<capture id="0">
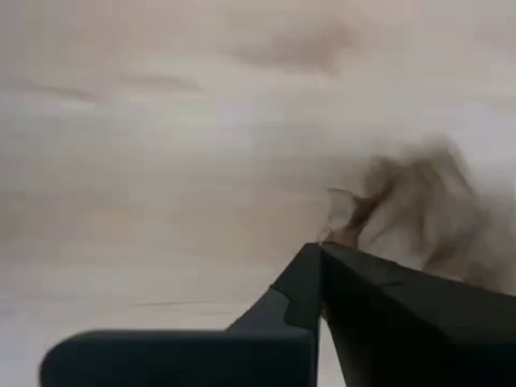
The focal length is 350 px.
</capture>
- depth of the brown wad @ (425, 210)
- 14.1 cm.
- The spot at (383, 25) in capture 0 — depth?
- 13.3 cm.
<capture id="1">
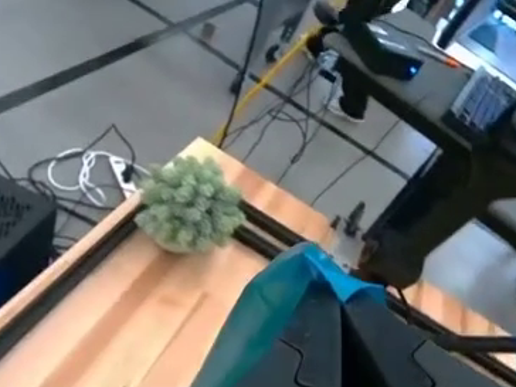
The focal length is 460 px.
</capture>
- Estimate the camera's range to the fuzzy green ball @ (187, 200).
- 62.9 cm.
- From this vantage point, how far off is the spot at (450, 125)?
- 89.5 cm.
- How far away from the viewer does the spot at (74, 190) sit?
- 173.9 cm.
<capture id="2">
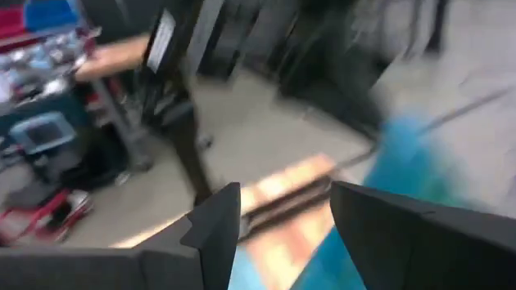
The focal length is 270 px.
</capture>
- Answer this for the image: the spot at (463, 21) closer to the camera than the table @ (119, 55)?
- No.
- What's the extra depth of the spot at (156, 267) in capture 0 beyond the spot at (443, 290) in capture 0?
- 9.6 cm.
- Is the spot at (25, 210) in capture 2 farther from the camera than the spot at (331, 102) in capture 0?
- Yes.
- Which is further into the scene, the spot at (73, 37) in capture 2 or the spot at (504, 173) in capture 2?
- The spot at (73, 37) in capture 2.
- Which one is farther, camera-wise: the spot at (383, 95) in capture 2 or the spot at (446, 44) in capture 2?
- The spot at (446, 44) in capture 2.
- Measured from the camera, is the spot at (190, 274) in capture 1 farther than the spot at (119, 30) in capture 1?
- No.
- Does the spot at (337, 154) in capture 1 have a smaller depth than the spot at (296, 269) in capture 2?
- No.
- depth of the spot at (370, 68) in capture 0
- 13.6 cm.
